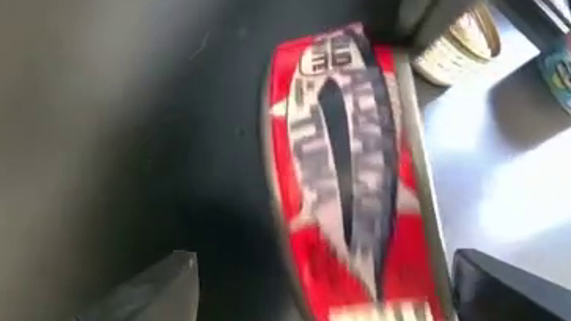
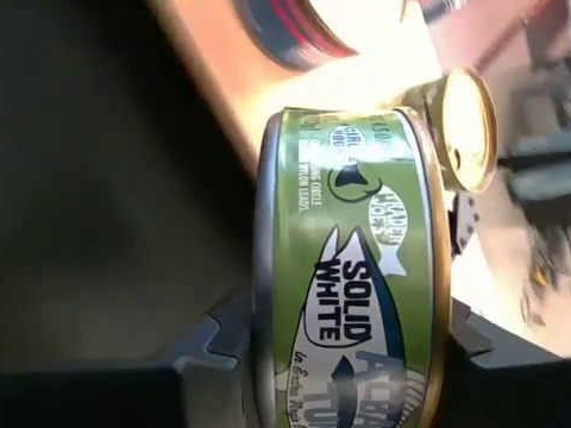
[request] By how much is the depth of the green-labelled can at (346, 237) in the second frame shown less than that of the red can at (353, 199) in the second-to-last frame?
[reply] 3.3cm
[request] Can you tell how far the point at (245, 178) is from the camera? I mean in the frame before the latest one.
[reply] approximately 18.4cm
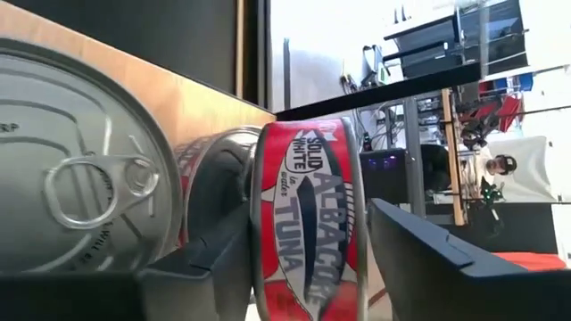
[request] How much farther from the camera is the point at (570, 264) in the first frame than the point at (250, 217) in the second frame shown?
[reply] 8.3cm
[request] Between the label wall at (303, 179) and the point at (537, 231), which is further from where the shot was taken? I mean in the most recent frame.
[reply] the point at (537, 231)
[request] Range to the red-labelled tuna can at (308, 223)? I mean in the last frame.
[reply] approximately 8.7cm
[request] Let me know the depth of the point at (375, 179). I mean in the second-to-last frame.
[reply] approximately 7.0cm
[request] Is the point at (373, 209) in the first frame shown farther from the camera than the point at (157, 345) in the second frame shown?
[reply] no
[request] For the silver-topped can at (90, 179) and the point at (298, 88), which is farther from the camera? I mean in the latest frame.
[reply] the point at (298, 88)
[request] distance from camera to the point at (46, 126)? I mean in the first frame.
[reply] approximately 14.6cm
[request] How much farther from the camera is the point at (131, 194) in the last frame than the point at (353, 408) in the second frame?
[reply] 2.4cm
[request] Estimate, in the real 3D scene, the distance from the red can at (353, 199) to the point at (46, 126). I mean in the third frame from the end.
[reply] approximately 9.5cm
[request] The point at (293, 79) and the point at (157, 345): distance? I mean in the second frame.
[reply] approximately 15.7cm
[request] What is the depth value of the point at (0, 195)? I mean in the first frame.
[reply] approximately 12.8cm
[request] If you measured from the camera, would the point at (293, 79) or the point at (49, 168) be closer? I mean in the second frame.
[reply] the point at (49, 168)
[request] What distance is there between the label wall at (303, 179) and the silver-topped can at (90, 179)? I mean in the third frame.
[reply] approximately 6.2cm
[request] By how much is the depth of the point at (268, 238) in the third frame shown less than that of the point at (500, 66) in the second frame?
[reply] 262.3cm
